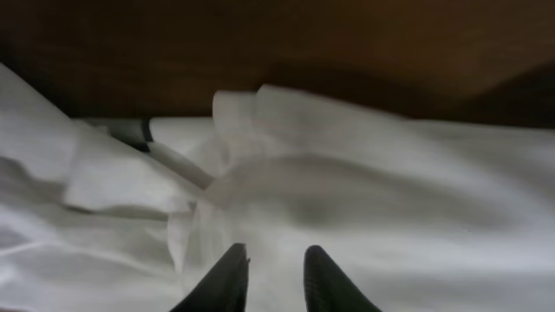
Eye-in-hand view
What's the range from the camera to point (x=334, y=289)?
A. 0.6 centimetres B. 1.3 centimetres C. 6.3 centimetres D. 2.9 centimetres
C
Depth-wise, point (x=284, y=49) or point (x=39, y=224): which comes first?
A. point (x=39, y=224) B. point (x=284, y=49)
B
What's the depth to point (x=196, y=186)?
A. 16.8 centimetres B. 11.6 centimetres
A
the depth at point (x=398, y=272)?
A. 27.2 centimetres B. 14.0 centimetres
B
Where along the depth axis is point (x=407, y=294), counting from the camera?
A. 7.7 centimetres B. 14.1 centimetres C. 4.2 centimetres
B
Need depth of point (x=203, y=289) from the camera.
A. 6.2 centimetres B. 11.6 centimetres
A
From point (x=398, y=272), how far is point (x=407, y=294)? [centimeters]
1.3 centimetres
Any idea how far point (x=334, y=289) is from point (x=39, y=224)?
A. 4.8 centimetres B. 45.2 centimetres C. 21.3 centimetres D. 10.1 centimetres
C
